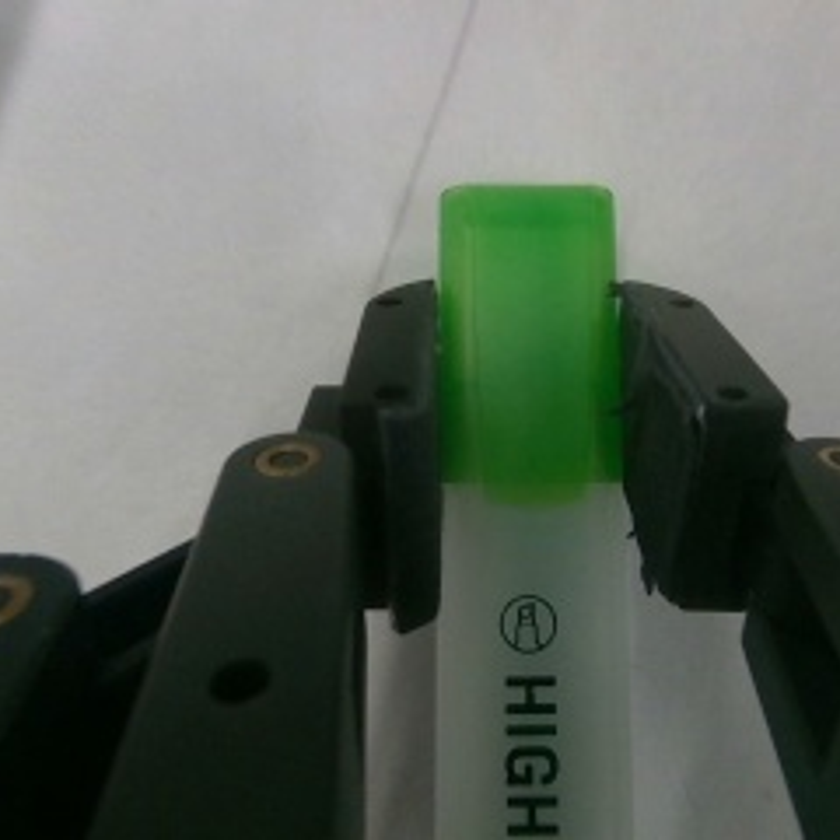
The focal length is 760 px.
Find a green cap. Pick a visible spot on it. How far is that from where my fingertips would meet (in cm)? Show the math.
Where the fingertips would meet: at (509, 387), depth ≈ 10.8 cm
Green cap: at (530, 330), depth ≈ 9.1 cm
Forward = object depth - fingertip depth = 9.1 - 10.8 = -1.7 cm
Right of the fingertips ≈ 0.2 cm
Down from the fingertips ≈ -0.6 cm
Total distance = √(forward² + right² + down²) = √((-1.7)² + 0.2² + (-0.6)²) = 1.8 cm
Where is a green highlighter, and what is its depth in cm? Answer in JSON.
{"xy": [533, 603], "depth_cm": 8.9}
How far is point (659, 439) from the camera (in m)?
0.08
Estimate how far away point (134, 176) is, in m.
0.12
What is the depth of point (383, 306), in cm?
9.7
